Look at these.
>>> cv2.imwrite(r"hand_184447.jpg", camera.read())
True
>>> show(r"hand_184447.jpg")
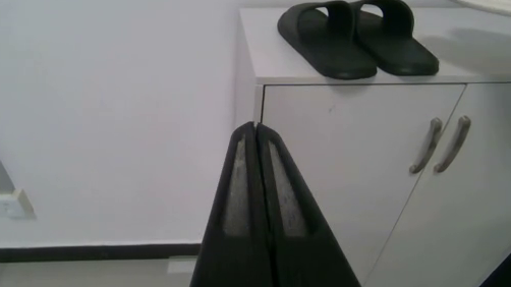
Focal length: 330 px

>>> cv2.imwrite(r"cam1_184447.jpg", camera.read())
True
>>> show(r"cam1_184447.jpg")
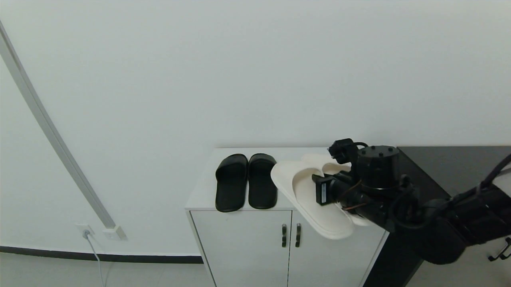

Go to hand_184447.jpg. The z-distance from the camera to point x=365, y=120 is 13.9 inches.
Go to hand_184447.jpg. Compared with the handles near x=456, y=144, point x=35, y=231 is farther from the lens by 13.3 inches.
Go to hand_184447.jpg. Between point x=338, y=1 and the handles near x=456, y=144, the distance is 8.1 inches.
